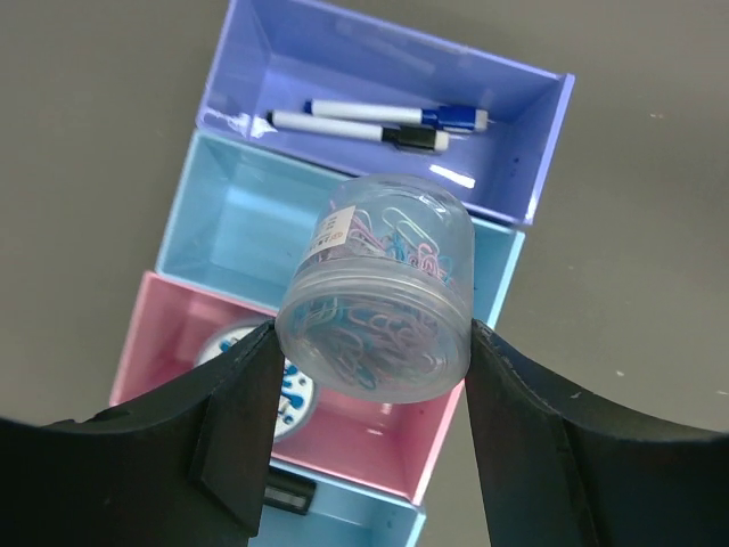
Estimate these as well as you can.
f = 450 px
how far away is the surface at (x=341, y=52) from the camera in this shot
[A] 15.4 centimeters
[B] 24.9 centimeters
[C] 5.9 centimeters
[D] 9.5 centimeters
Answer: B
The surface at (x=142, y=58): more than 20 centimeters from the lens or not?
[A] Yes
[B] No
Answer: A
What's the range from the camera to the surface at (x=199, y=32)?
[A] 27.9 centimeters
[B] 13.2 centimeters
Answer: A
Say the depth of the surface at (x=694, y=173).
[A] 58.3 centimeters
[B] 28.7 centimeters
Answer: B
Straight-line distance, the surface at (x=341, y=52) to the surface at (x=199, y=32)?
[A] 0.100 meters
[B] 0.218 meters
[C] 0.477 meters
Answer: A
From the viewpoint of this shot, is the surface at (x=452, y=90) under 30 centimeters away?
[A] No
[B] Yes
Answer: B
